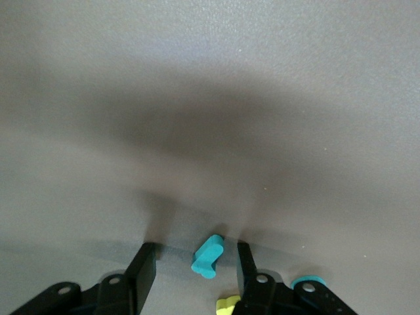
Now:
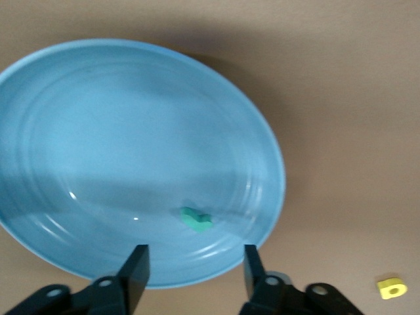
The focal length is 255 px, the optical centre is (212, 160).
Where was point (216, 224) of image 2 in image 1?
out of view
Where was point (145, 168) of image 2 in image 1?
out of view
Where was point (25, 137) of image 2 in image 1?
out of view
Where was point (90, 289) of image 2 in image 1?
on the gripper
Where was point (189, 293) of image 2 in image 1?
out of view
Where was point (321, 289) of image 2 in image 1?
on the gripper
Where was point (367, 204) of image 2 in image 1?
[160, 137]
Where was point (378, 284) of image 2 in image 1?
[215, 307]
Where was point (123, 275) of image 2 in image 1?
on the gripper
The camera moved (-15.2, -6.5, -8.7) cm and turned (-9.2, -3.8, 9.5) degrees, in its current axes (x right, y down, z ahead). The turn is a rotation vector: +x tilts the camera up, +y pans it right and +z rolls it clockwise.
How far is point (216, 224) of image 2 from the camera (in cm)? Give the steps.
Same point in image 1: out of view, so can't triangulate
Estimated depth ≈ 20.9 cm
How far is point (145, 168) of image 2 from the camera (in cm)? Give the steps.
Same point in image 1: out of view, so can't triangulate
Estimated depth ≈ 18.3 cm
